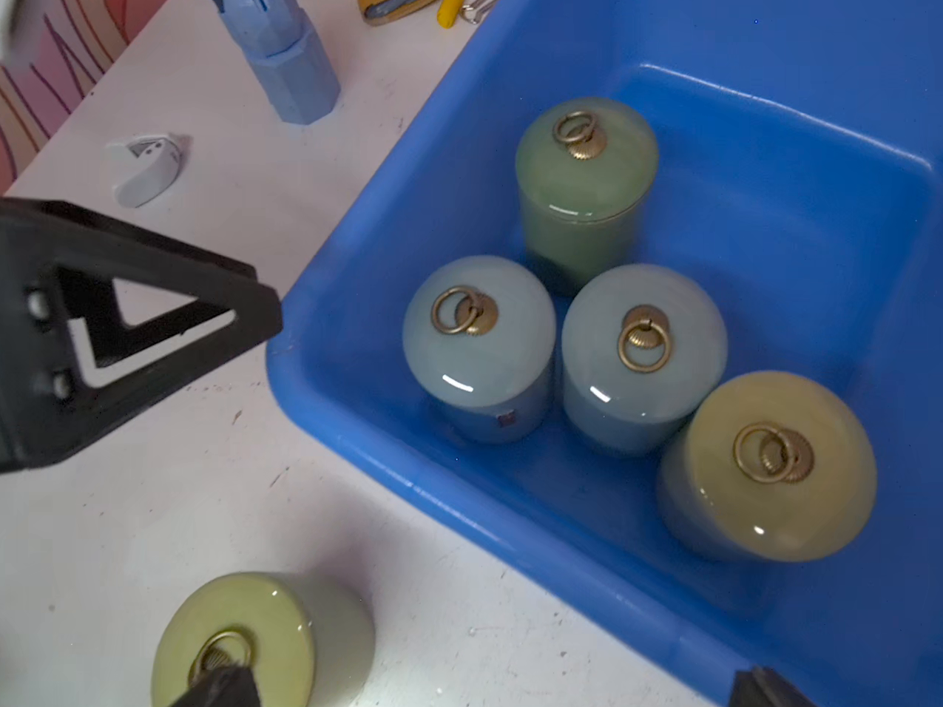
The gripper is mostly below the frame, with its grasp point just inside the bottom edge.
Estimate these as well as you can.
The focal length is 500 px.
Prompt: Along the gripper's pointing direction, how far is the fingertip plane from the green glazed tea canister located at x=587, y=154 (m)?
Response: 0.245 metres

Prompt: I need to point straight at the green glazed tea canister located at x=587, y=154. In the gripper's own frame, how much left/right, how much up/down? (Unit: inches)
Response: Right 1.7 inches; up 3.3 inches

